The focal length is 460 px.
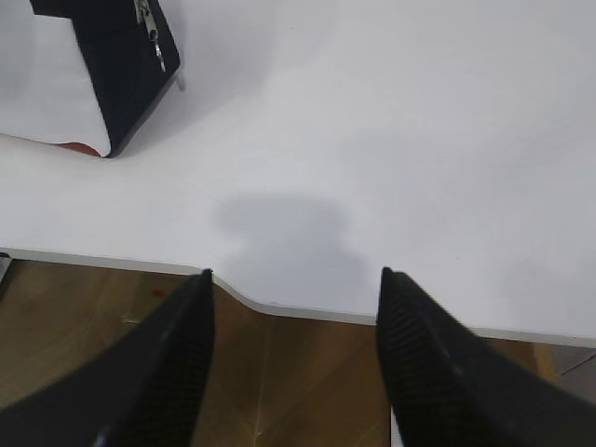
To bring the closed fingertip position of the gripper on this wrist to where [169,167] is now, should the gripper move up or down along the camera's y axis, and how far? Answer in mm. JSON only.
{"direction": "up", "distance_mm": 60}

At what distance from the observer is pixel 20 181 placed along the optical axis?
375 mm

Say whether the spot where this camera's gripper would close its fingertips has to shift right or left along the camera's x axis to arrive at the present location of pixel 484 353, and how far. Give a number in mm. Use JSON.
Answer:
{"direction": "right", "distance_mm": 34}

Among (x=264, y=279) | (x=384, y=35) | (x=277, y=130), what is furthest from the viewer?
(x=384, y=35)

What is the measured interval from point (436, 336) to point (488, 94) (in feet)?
1.468

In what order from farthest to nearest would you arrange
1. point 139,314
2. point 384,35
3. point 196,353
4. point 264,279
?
point 139,314 > point 384,35 > point 264,279 > point 196,353

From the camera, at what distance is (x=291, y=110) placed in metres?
0.445

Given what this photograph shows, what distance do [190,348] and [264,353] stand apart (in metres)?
1.135

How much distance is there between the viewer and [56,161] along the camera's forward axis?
1.278 feet

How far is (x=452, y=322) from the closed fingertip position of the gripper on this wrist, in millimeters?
43

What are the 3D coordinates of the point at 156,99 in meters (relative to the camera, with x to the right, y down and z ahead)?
(-0.138, -0.103, 0.441)

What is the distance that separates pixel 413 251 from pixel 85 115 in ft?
0.917

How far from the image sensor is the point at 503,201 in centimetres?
39.4

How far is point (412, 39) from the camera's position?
52.4cm

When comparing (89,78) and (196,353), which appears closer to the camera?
(196,353)

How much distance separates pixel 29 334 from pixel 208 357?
125.4cm

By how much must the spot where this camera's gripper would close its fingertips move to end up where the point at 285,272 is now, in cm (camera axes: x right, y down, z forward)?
(-1.0, 2.4, 22.2)

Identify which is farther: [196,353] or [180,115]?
[180,115]

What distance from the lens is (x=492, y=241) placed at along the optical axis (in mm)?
370

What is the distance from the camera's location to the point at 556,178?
413mm

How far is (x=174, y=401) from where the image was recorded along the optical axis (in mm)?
87

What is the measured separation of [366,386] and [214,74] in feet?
3.037

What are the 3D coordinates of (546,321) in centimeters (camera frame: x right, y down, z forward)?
(17.7, 8.3, 33.2)

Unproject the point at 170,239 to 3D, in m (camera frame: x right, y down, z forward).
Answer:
(-0.100, 0.026, 0.354)

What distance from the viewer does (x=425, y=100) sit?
0.465m

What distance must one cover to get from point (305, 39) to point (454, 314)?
0.338m

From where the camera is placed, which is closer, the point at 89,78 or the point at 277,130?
the point at 89,78
